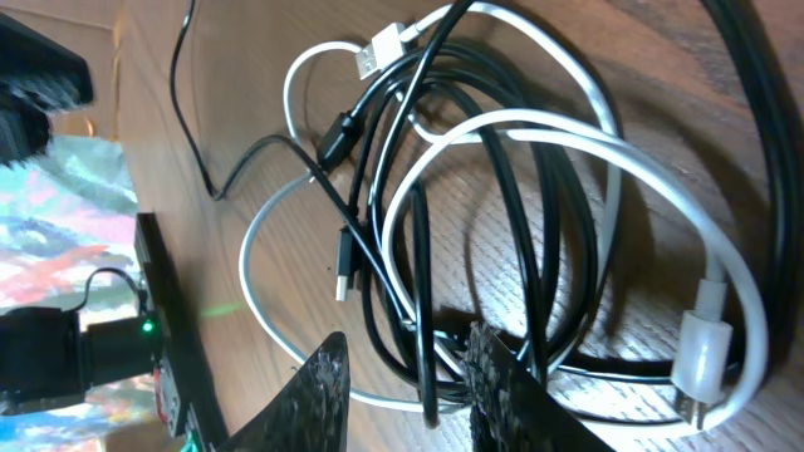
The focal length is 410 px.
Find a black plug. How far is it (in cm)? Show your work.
Pixel: (339, 142)
Edge pixels: (325, 133), (351, 151)
Size in the image = √((351 − 325)² + (151 − 133)²) = 32 px
Physical size ≈ 1.5 cm
Depth = focal length × physical size / size in the image = 410 × 1.5 / 32 = 19.2 cm
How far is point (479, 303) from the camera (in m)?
0.140
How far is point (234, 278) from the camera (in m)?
0.323
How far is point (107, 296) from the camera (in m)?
1.017
